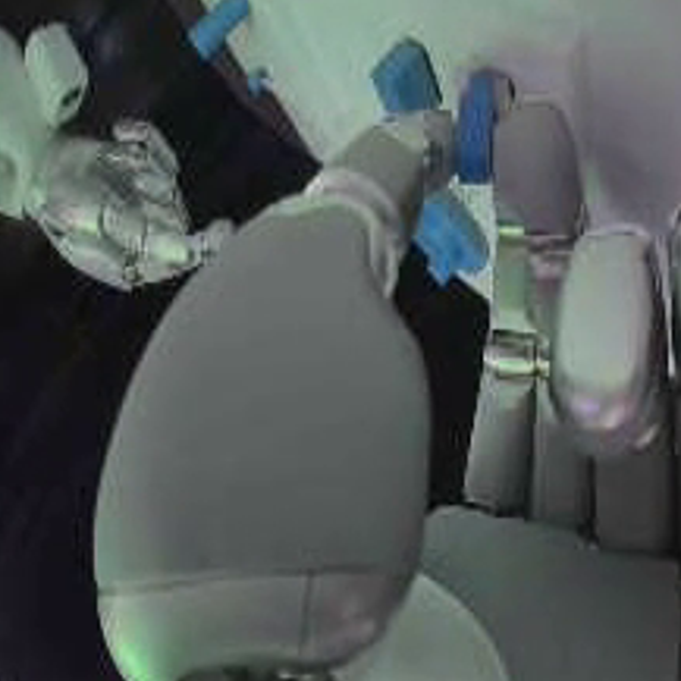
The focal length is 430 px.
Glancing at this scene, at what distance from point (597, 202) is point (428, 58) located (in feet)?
0.218

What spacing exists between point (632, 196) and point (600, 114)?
2.4cm

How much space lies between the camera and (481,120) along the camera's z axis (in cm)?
9.9

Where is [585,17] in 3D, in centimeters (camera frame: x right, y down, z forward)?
(5.1, -5.7, 7.1)

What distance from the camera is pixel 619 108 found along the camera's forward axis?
0.265 ft

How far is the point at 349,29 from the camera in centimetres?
16.0

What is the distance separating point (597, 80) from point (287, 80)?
9.76 inches

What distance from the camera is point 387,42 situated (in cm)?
14.2

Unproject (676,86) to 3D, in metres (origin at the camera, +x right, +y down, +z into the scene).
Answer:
(0.069, -0.043, 0.064)

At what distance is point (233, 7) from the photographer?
0.213m

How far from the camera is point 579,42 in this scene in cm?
7.7

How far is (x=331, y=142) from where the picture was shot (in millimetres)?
320

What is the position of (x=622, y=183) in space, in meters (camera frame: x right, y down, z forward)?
(0.078, -0.034, 0.097)

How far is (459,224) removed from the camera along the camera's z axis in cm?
21.2

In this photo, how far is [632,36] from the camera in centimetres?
6.5
